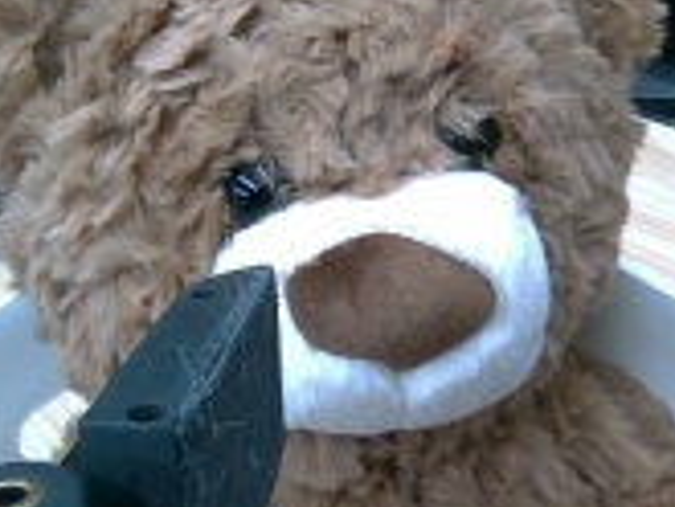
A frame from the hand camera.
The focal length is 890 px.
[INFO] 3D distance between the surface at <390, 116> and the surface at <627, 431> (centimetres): 10.5
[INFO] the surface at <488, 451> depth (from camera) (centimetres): 18.4
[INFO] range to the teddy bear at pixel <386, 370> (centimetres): 14.4
